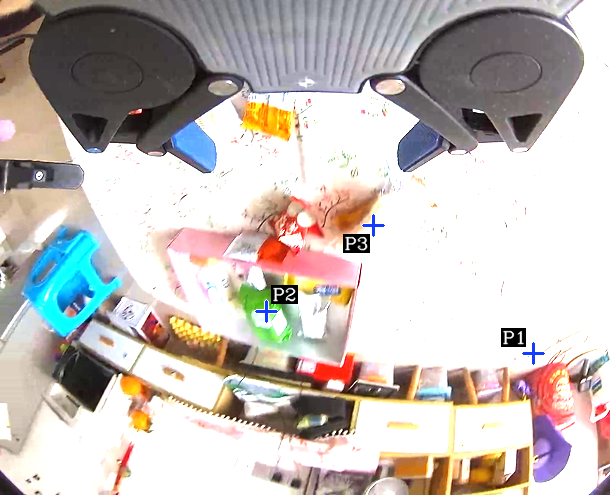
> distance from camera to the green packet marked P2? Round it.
Measured from the camera, the green packet marked P2 is 0.37m away.
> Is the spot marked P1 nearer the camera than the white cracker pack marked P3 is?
no
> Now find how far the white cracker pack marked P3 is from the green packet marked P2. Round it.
In the real scene, the green packet marked P2 and the white cracker pack marked P3 are separated by 0.19m, point to point.
